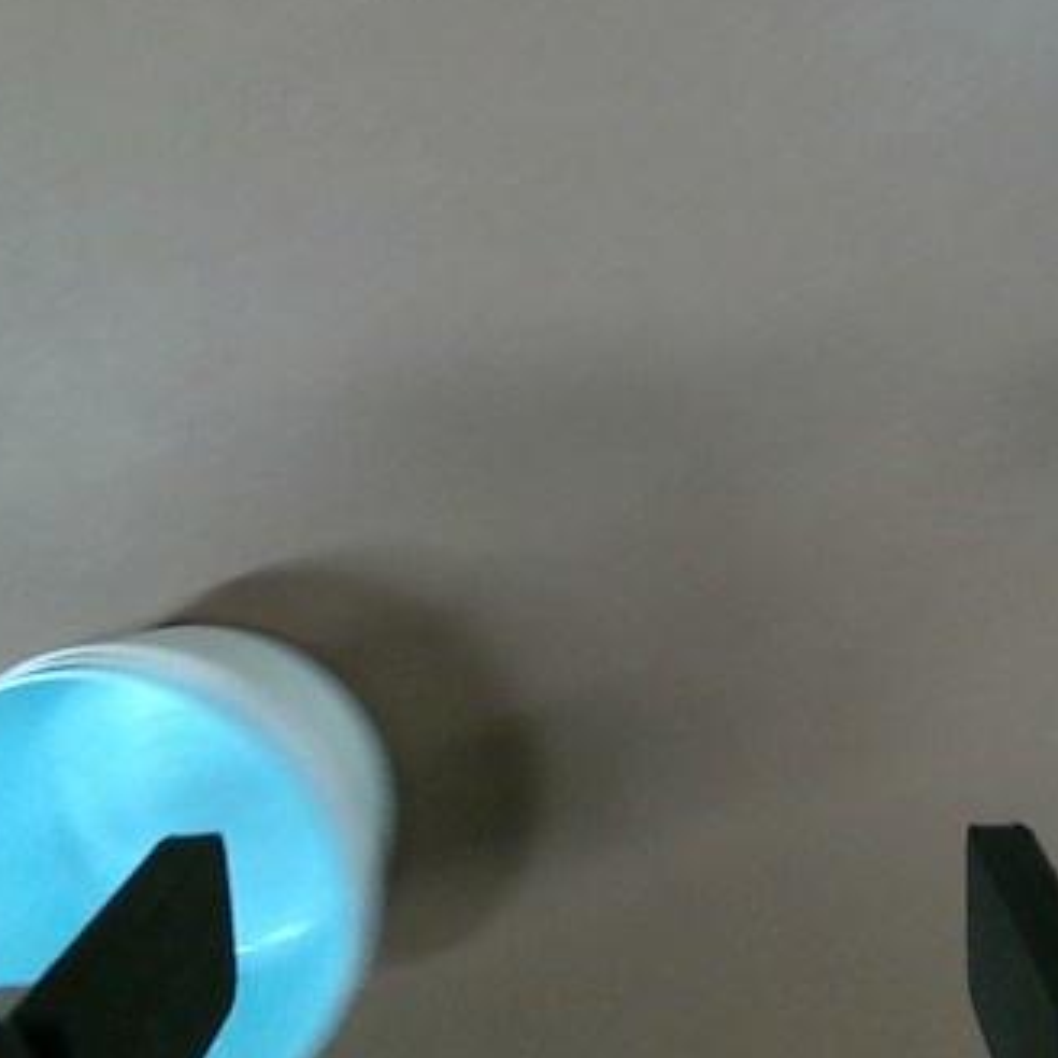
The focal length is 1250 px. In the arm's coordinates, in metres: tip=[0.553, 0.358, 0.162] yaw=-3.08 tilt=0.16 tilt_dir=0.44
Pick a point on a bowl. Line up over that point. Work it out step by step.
Bowl: at (46, 795)
Spot straight below the gripper: (718, 534)
Gap right in the picture ≈ -0.162 m
Gap up in the picture ≈ -0.060 m
Picture right, in the arm's axes = (cos(yaw), sin(yaw)) = (cos(-3.08), sin(-3.08)) = (-0.998, -0.062)
Picture up, in the arm's axes = (-sin(yaw), cos(yaw)) = (0.062, -0.998)
Move = gap right × picture right + gap up × picture up = -0.162 × (-0.998, -0.062) + (-0.060) × (0.062, -0.998) = (0.158, 0.070) m
New position = tip + move = (0.553, 0.358) + (0.158, 0.070) = (0.711, 0.428) m
Length of the move = √(0.158² + 0.070²) = 0.173 m
Lined up to begin with (within 0.02 m)? 0.173 ≥ 0.02, so no
